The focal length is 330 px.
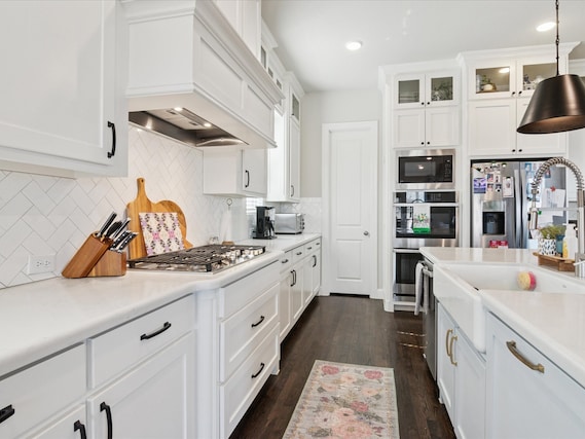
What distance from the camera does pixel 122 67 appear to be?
1431 mm

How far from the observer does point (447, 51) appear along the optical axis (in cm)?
361

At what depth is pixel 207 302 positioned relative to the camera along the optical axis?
4.74ft

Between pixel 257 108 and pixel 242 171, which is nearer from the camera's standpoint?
pixel 257 108

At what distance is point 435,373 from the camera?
2.17m

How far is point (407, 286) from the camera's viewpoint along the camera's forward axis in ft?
12.9

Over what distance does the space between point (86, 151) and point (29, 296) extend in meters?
0.54

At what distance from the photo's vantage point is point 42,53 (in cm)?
105

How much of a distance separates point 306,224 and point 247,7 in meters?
3.04

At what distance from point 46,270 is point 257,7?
7.09ft

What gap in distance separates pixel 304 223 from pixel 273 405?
2.98 meters

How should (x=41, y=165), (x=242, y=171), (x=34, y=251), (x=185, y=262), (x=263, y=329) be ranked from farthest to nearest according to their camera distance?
1. (x=242, y=171)
2. (x=263, y=329)
3. (x=185, y=262)
4. (x=34, y=251)
5. (x=41, y=165)

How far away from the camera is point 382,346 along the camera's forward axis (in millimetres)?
2935

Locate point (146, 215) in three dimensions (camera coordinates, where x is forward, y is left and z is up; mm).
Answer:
(1914, 845, 24)

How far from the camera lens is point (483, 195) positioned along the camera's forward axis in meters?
3.59

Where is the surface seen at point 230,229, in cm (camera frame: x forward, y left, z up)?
(301, 56, -9)

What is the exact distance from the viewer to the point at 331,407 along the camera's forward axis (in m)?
2.02

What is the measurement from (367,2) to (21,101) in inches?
106

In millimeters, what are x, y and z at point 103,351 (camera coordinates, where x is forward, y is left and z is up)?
(925, 529, -368)

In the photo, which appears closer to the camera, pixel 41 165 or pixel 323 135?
pixel 41 165

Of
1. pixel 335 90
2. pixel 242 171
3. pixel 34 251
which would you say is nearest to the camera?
pixel 34 251

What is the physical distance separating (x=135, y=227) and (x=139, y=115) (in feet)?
2.03

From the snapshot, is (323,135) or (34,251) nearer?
(34,251)
